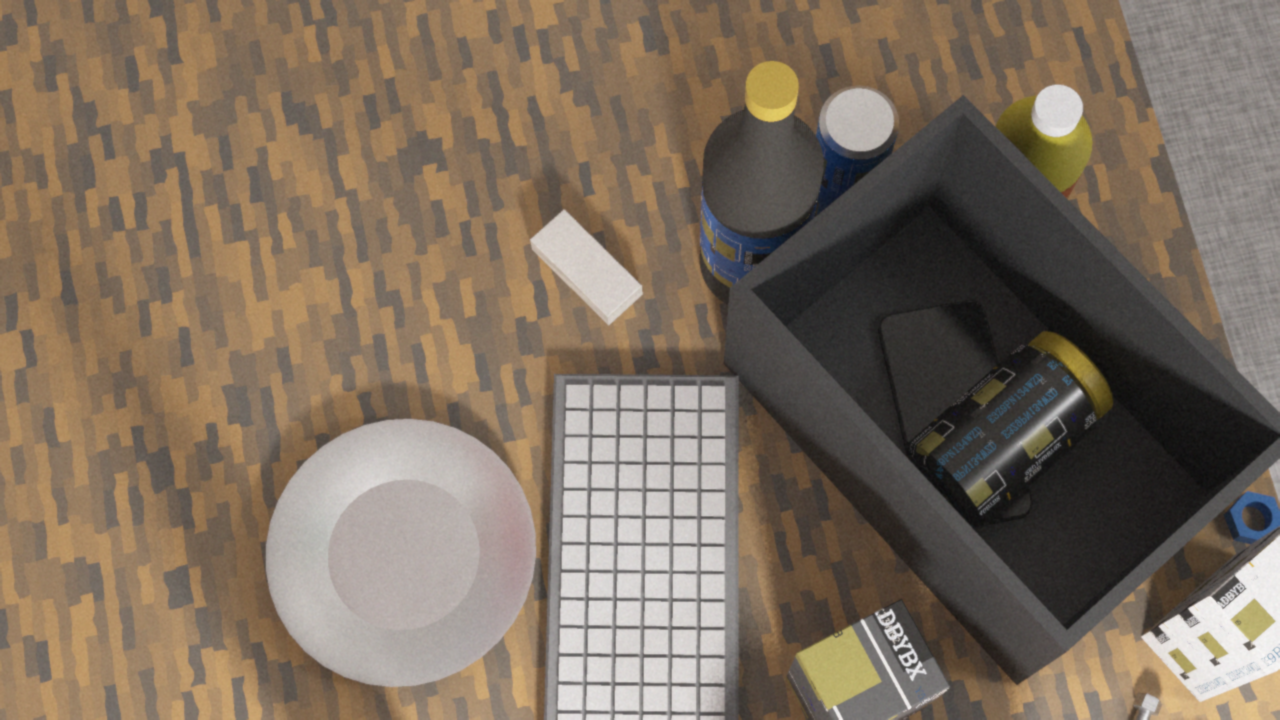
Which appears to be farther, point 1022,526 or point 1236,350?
point 1236,350

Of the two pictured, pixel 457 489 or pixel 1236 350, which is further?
pixel 1236 350

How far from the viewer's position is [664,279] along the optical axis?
1.36 meters

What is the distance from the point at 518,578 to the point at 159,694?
0.26m

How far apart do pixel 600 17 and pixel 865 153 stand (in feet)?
0.92

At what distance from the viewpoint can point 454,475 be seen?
1.31 m

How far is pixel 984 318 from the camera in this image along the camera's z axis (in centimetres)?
133.6

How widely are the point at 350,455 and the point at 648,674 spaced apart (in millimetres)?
258

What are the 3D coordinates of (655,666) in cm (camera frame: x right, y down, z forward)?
(1.0, 20.6, 126.6)

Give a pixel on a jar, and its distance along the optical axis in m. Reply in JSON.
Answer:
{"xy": [1011, 427], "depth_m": 1.235}

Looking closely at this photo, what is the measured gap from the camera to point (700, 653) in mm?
1271

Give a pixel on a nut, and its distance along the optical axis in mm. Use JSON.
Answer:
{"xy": [1258, 503], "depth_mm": 1294}

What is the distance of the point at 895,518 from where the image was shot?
4.049 ft

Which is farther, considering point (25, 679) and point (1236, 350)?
point (1236, 350)

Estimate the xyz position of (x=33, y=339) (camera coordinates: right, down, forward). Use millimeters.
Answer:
(-437, -15, 1357)

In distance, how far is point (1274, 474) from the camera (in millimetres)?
1989

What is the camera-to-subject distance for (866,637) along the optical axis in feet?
3.80

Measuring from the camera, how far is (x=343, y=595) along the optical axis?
1296 mm

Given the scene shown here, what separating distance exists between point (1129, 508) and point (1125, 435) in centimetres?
5.2
